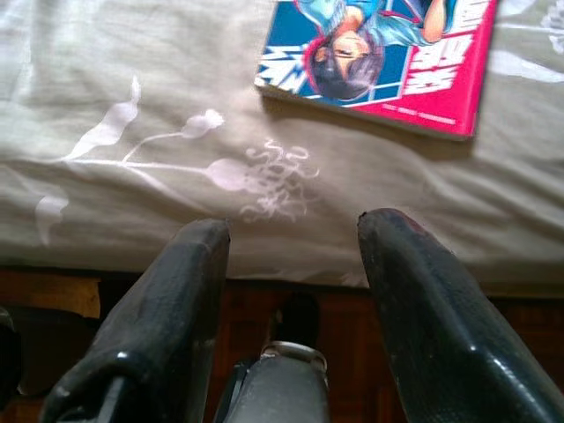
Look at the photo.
farther one between the spot at pixel (217, 297) and the spot at pixel (151, 33):
The spot at pixel (151, 33).
the spot at pixel (151, 33)–the spot at pixel (104, 93) distance:
5.4 centimetres.
the spot at pixel (393, 70) depth estimate:
23.5 centimetres.
the spot at pixel (231, 91) observed depth:
24.7 centimetres.
the spot at pixel (104, 93) camera depth:
25.0 centimetres.
